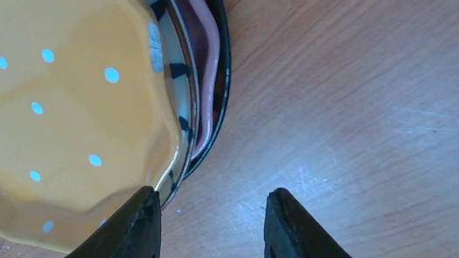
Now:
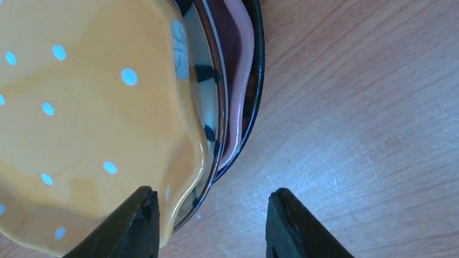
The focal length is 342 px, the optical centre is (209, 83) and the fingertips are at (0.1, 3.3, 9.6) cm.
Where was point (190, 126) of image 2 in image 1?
[166, 115]
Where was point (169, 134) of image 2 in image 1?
[148, 125]
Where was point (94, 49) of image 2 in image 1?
[80, 51]
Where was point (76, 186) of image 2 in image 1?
[63, 181]
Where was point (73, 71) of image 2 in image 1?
[60, 72]
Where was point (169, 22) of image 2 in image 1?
[146, 25]
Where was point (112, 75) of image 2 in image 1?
[96, 74]
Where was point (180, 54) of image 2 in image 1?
[155, 51]
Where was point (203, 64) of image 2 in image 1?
[176, 62]
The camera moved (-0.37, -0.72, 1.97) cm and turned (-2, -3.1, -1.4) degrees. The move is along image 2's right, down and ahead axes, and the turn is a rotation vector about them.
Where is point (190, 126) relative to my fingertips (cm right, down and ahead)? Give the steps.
Same point in image 1: (166, 115)
Lens distortion: small
With the camera's turn undone = (166, 115) rotated by (2, 3.1, 1.4) degrees = (184, 102)
Shift in y = 102 - 126 = -24 px
Pixels from centre = 102 - 83 = 19 px
Depth = (focal length · move down - pixels from centre · move ahead) / shift = (342 · (-0.72) - 19 · 1.97) / (-24) = (-246.24 - 37.43) / (-24) = -283.67 / (-24) = 11.8 cm
Right of the camera = (x - centre x) · depth / focal length = (190 - 209) · 11.8 / 342 = -0.7 cm
Down from the camera = (y - centre y) · depth / focal length = (126 - 83) · 11.8 / 342 = 1.5 cm
From the fingertips = (right, down, depth) - fingertips = (-0.7, 1.5, 11.8) - (0.1, 3.3, 9.6) = (-0.8, -1.8, 2.2) cm
Is that point where the fingertips would close? no
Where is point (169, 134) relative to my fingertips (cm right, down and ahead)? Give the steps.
Same point in image 1: (148, 125)
Lens distortion: small
With the camera's turn undone = (148, 125) rotated by (2, 3.1, 1.4) degrees = (166, 111)
Shift in y = 111 - 134 = -23 px
Pixels from centre = 111 - 83 = 28 px
Depth = (focal length · move down - pixels from centre · move ahead) / shift = (342 · (-0.72) - 28 · 1.97) / (-23) = (-246.24 - 55.16) / (-23) = -301.4 / (-23) = 13.1 cm
Right of the camera = (x - centre x) · depth / focal length = (169 - 209) · 13.1 / 342 = -1.5 cm
Down from the camera = (y - centre y) · depth / focal length = (134 - 83) · 13.1 / 342 = 2.0 cm
From the fingertips = (right, down, depth) - fingertips = (-1.5, 2.0, 13.1) - (0.1, 3.3, 9.6) = (-1.6, -1.3, 3.5) cm
Is that point where the fingertips would close? no
